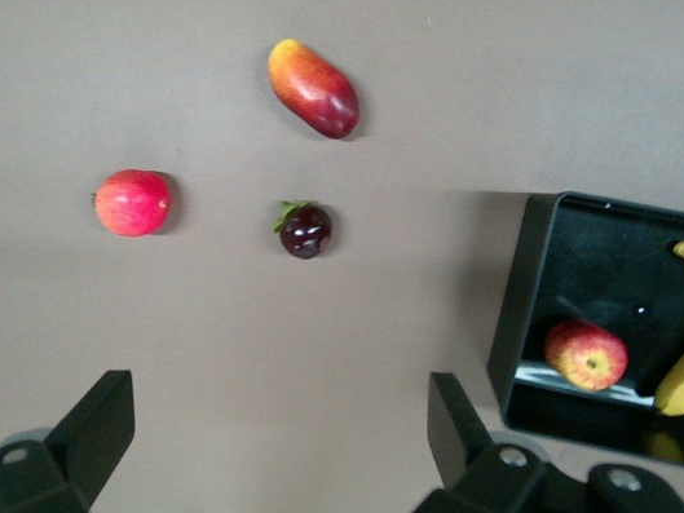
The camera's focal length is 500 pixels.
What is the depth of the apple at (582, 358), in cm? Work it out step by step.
Physical size ≈ 6.5 cm
Edge pixels: (569, 382), (600, 328)
Apparent size = sqrt((600 - 569)^2 + (382 - 328)^2) = 62 px
Depth = focal length * physical size / apparent size = 500 * 6.5 / 62 = 52.4 cm
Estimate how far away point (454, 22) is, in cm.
54.5
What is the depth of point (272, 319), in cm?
60.8
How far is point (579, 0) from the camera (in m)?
0.530
